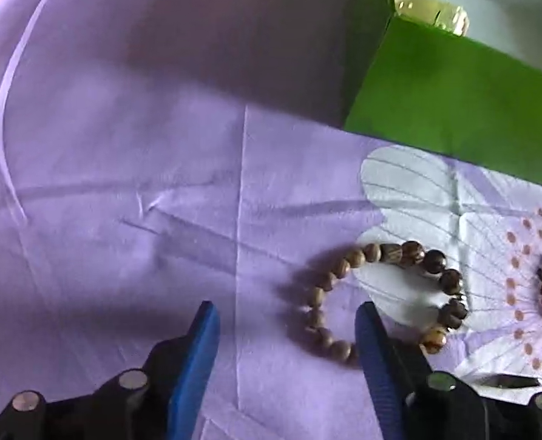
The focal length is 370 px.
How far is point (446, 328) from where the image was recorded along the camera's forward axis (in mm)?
140

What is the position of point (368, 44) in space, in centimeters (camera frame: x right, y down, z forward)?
(4.1, -7.4, 14.1)

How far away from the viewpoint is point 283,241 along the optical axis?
150mm

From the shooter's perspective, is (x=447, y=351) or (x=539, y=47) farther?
(x=539, y=47)

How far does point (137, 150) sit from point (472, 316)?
16.9cm

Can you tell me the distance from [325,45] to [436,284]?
0.472 ft

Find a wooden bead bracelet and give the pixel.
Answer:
[384,301]

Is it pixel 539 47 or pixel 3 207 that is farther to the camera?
pixel 539 47

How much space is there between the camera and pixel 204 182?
0.156m

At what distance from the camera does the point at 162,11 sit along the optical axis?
0.647ft

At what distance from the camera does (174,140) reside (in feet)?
0.533

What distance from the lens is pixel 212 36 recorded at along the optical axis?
0.629ft

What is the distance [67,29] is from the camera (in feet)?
0.609

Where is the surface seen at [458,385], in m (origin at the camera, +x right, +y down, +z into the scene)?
(0.043, 0.039, 0.073)

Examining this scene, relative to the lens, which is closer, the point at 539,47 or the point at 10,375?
the point at 10,375

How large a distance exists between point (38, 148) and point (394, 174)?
173 millimetres

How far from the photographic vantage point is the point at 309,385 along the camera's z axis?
0.130 meters
